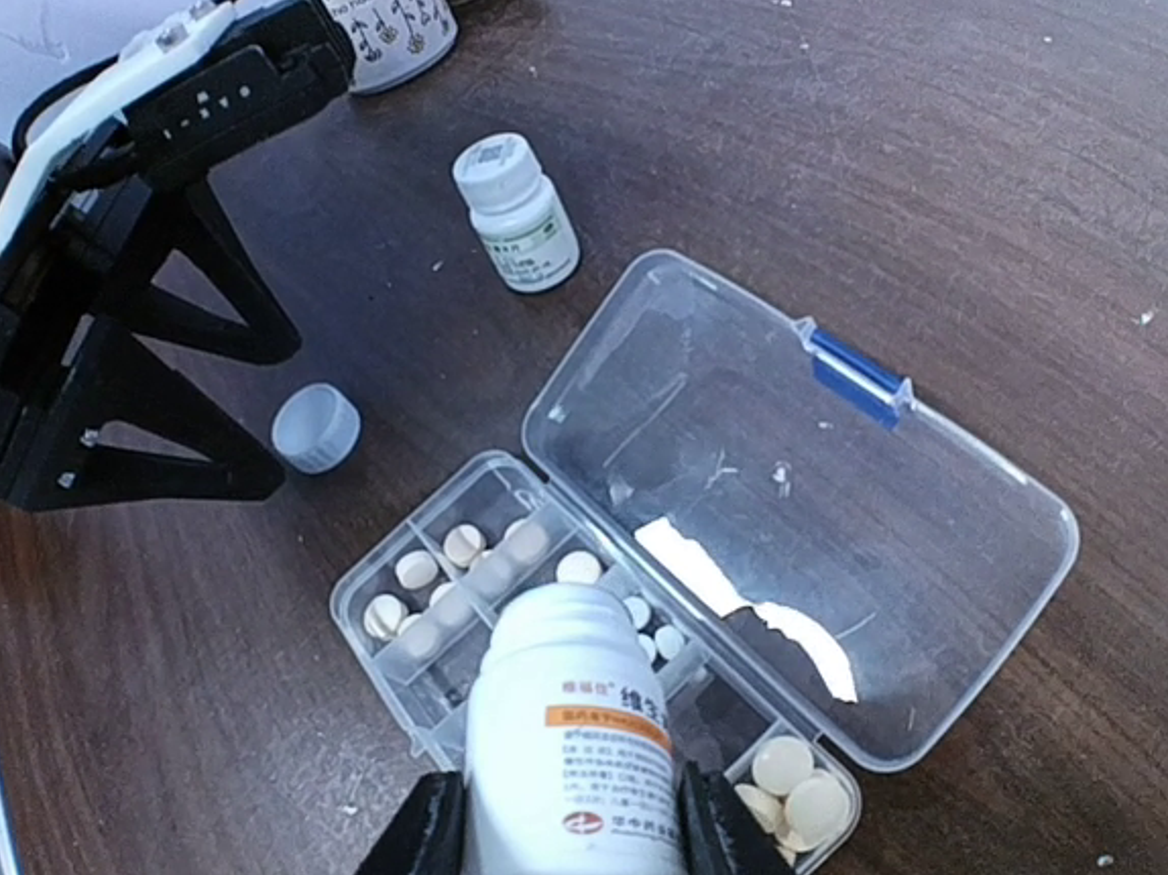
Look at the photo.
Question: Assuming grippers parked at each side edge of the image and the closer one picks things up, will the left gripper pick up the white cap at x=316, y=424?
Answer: yes

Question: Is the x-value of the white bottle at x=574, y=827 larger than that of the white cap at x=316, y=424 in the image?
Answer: yes

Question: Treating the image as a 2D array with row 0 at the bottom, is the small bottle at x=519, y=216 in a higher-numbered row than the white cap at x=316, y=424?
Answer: yes

